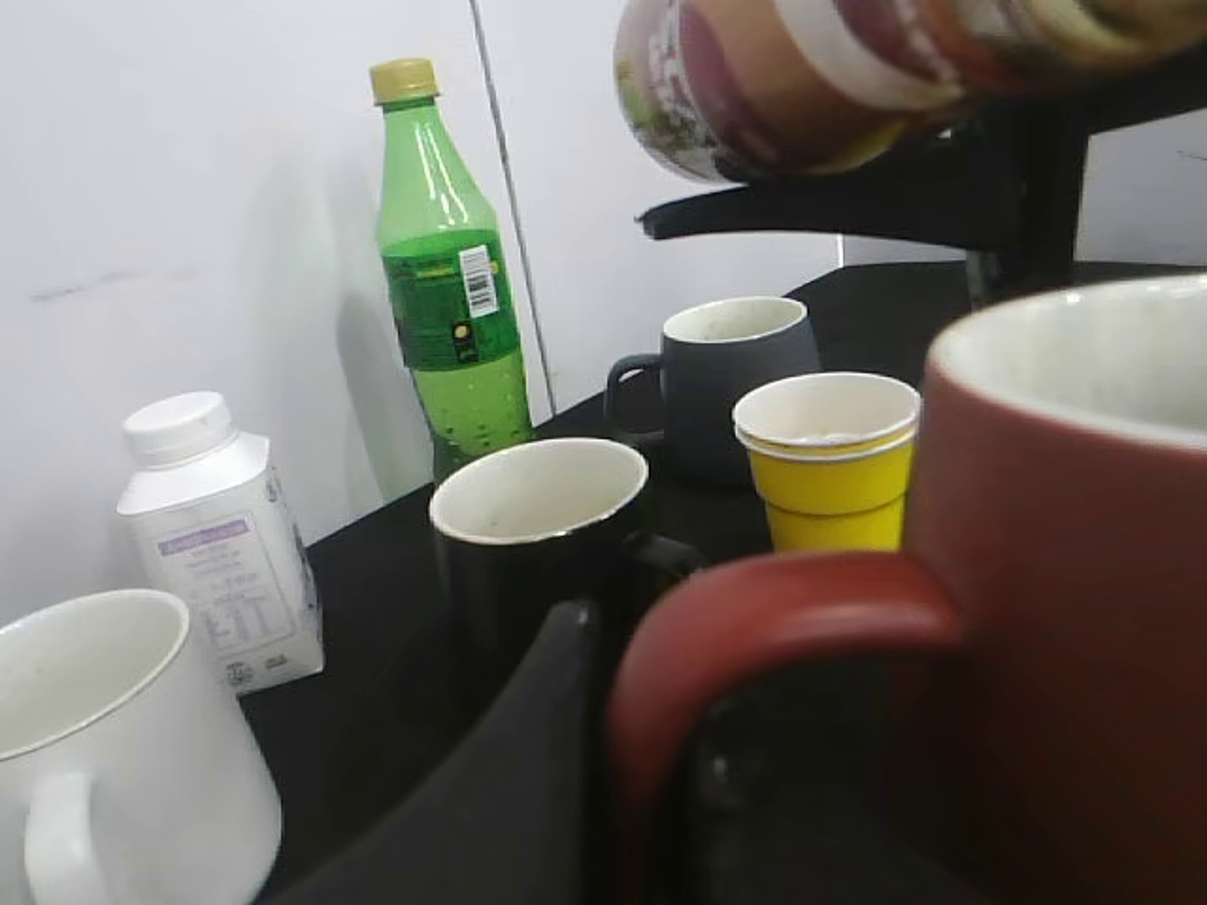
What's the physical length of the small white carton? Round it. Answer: about 12 cm
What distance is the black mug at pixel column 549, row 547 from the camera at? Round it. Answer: about 30 cm
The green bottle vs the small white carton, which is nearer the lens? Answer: the small white carton
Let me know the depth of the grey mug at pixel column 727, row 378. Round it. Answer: about 46 cm
